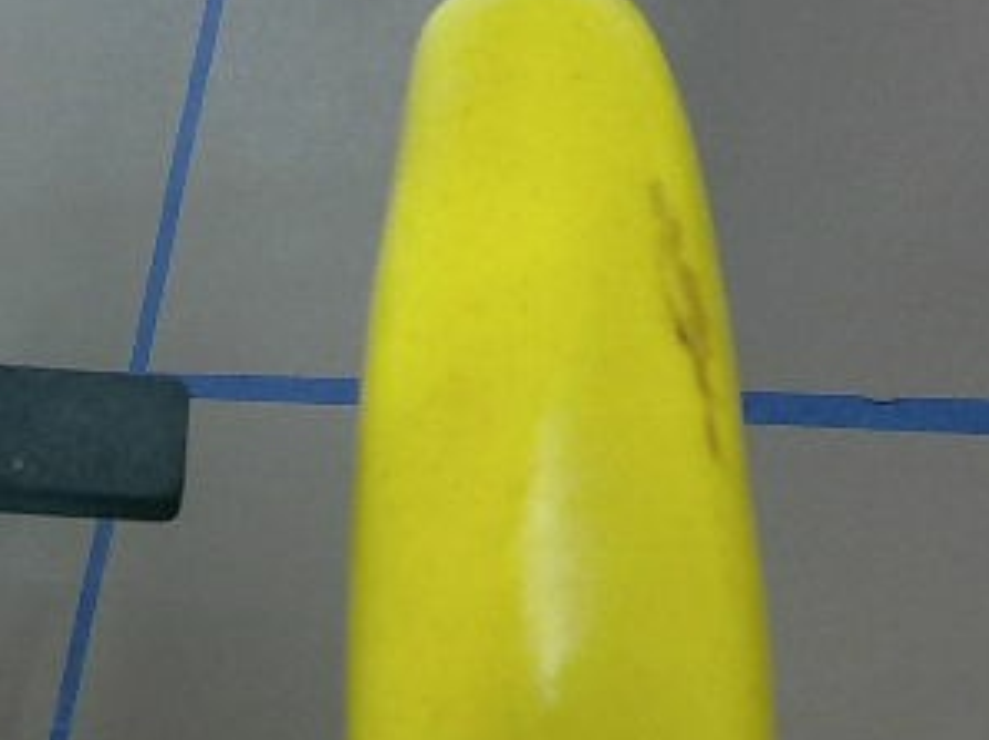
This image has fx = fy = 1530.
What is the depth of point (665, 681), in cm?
12.9
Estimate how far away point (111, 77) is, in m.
0.675
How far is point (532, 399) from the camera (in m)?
0.138
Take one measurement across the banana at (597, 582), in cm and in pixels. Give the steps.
True span ≈ 3.7 cm
Edge pixels: (353, 588), (758, 579)
Span in the image = sqrt((758 - 353)^2 + (588 - 579)^2) = 405 px
